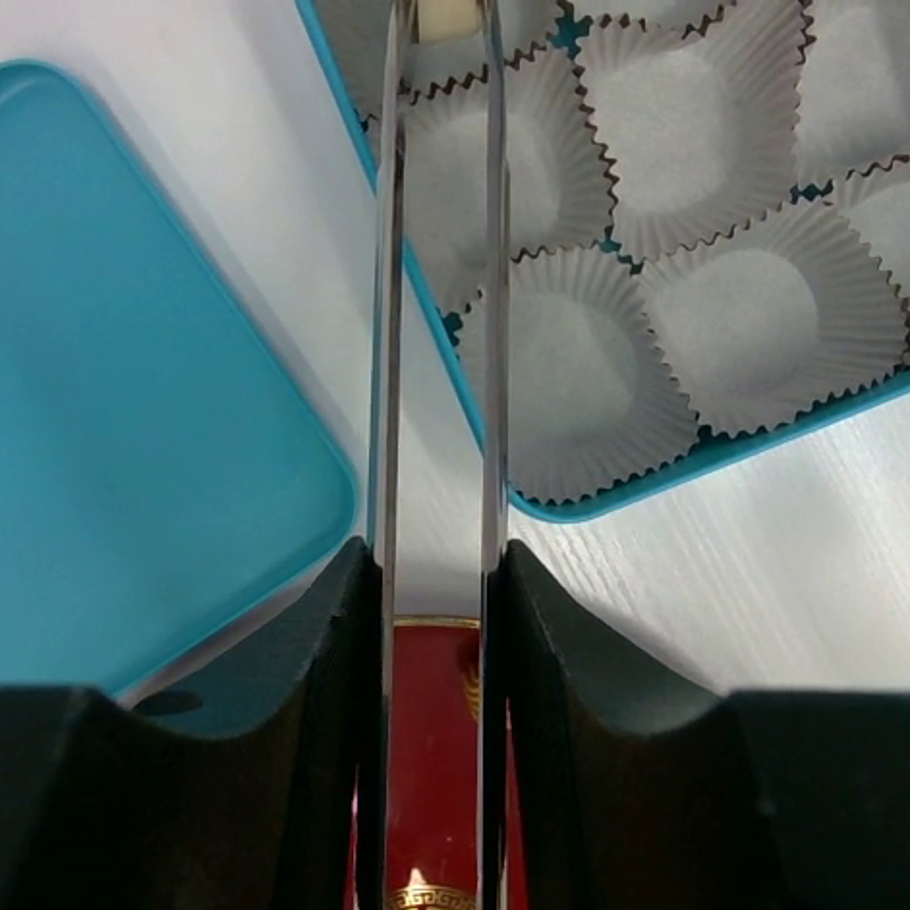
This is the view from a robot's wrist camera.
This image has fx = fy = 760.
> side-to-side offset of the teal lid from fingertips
left 12.5 cm
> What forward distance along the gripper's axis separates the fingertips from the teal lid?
roughly 8.9 cm
